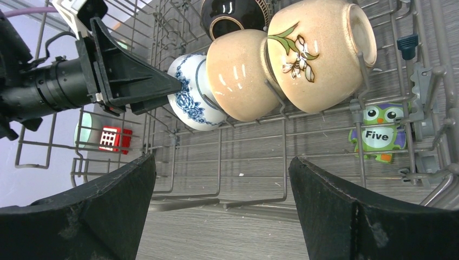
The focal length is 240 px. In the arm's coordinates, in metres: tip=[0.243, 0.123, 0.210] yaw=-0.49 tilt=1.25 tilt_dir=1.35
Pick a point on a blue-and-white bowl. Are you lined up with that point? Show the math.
Blue-and-white bowl: at (196, 112)
Spot straight below the gripper: (319, 181)
Offset right in the picture ≈ -0.117 m
Offset up in the picture ≈ 0.090 m
Picture right, in the arm's axes = (cos(yaw), sin(yaw)) = (cos(-0.49), sin(-0.49)) = (0.882, -0.471)
Picture up, in the arm's axes = (-sin(yaw), cos(yaw)) = (0.471, 0.882)
Move = offset right · picture right + offset up · picture up = -0.117 · (0.882, -0.471) + 0.090 · (0.471, 0.882) = (-0.061, 0.134) m
New position = tip + move = (0.243, 0.123) + (-0.061, 0.134) = (0.182, 0.257) m
Length of the move = √((-0.061)² + 0.134²) = 0.147 m
Lined up (within 0.02 m)? 0.147 ≥ 0.02, so no
